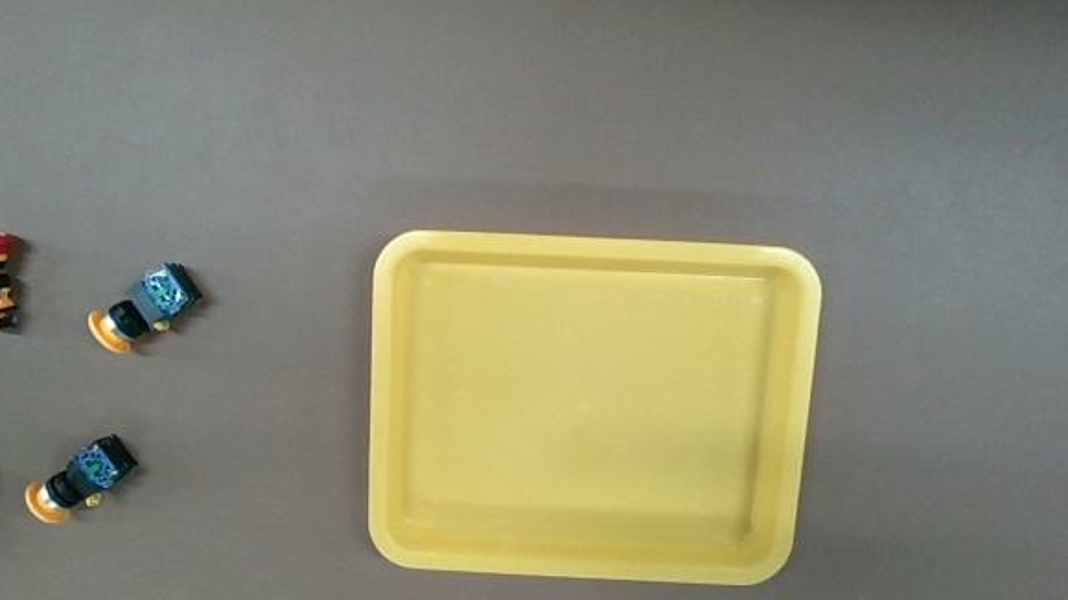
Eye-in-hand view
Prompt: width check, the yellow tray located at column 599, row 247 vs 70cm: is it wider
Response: No

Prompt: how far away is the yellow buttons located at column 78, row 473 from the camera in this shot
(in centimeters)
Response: Somewhere near 56.3cm.

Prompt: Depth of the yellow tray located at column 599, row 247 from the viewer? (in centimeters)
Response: Around 52.8cm.

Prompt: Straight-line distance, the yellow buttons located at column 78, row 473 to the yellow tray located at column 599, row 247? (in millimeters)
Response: I'd say 445mm.

